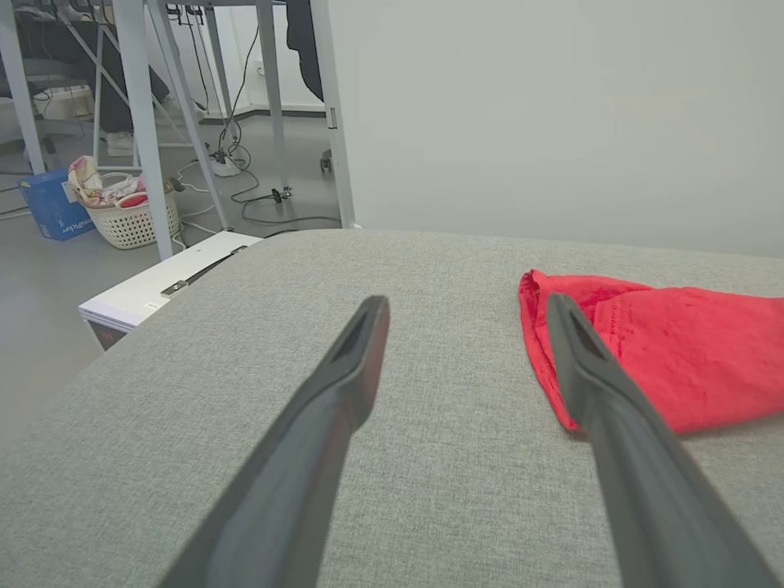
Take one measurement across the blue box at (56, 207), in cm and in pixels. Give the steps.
True size ~ 20.7 cm
Opposite edges: (40, 174), (71, 237)
Apparent size = sqrt((71 - 40)**2 + (237 - 174)**2) = 70 px
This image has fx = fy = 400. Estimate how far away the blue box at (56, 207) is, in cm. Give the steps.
Distance = focal length * true size / apparent size = 400 * 20.7 / 70 = 118.3 cm
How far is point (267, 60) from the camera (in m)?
1.35
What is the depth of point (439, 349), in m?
0.29
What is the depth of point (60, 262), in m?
1.16
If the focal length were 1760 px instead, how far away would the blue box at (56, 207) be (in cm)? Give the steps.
Distance = focal length * true size / apparent size = 1760 * 20.7 / 70 = 520.5 cm
